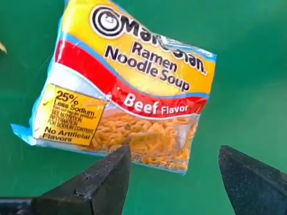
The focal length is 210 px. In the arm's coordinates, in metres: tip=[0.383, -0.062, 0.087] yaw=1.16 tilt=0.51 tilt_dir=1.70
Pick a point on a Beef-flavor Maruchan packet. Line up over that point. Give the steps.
Beef-flavor Maruchan packet: at (123, 96)
Spot straight below the gripper: (140, 137)
Gap right in the image ≈ -0.014 m
Gap up in the image ≈ 0.031 m
Image right, in the arm's axes = (cos(yaw), sin(yaw)) = (cos(1.16), sin(1.16)) = (0.399, 0.917)
Image up, in the arm's axes = (-sin(yaw), cos(yaw)) = (-0.917, 0.399)
Move = gap right × image right + gap up × image up = -0.014 × (0.399, 0.917) + 0.031 × (-0.917, 0.399) = (-0.034, 0.000) m
New position = tip + move = (0.383, -0.062) + (-0.034, 0.000) = (0.349, -0.062) m
Length of the move = √((-0.034)² + 0.000²) = 0.034 m
Lined up already (within 0.02 m)? 0.034 ≥ 0.02, so no
